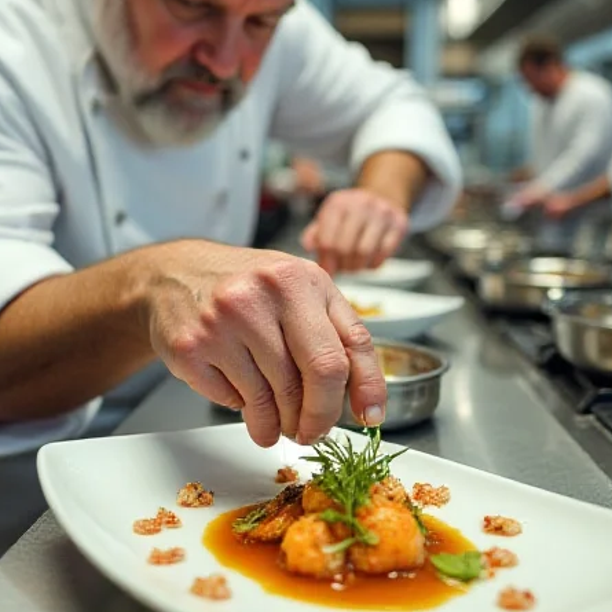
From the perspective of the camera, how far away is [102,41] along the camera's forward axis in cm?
136

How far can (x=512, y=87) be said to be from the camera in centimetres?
1257

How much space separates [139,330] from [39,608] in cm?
36

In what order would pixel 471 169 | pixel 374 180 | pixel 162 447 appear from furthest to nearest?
pixel 471 169 > pixel 374 180 > pixel 162 447

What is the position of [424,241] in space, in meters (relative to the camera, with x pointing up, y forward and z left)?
(0.24, 3.28, -0.44)

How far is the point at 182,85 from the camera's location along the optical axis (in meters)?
1.37

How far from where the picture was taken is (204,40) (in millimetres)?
1298

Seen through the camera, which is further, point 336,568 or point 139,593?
point 336,568

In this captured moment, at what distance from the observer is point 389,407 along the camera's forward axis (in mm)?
1037

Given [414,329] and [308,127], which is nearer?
[414,329]

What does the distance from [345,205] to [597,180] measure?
4.52m

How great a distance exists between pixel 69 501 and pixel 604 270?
1.53 m

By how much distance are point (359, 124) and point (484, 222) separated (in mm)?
2089

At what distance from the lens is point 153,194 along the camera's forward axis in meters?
1.52

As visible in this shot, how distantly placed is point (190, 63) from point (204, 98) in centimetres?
6

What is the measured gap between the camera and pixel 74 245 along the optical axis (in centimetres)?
143

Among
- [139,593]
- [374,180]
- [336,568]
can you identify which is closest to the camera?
[139,593]

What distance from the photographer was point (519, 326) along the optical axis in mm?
1668

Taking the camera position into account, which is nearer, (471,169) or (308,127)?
(308,127)

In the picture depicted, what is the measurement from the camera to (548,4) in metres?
7.45

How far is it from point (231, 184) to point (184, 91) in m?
0.36

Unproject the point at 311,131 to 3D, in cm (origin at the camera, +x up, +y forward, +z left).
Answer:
(42, 209, -1)

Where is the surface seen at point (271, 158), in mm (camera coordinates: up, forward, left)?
(949, 5617, 221)
